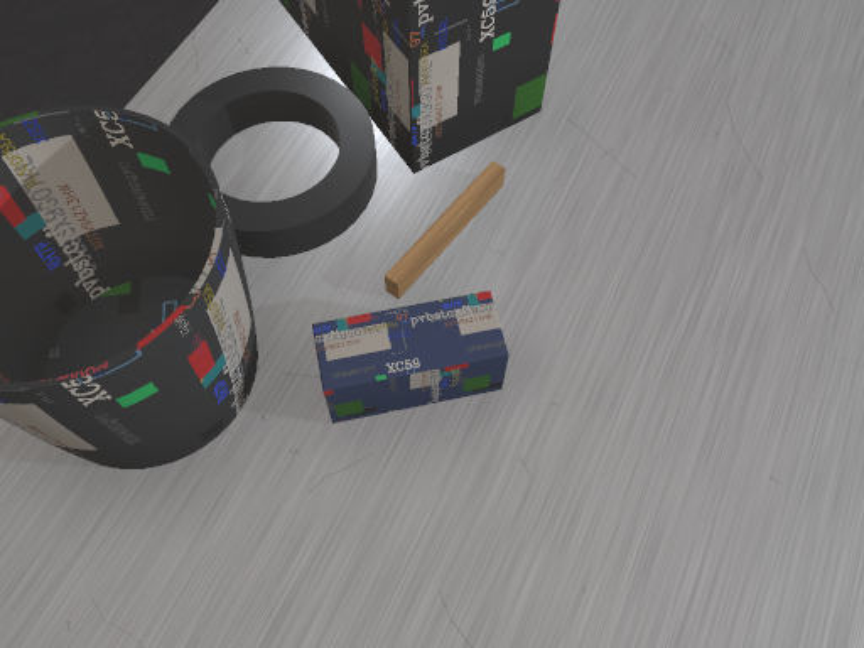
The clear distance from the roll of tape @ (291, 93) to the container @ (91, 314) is 1.7 cm.
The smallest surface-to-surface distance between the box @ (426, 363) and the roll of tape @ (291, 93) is 6.4 cm.
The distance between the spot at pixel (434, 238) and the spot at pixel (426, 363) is 8.5 cm.
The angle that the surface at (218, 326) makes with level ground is 87°.
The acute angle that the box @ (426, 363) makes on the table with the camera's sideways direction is 12°.
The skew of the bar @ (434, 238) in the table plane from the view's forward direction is 37°.
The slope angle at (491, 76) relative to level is 90°.
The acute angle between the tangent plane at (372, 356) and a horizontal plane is 0°.
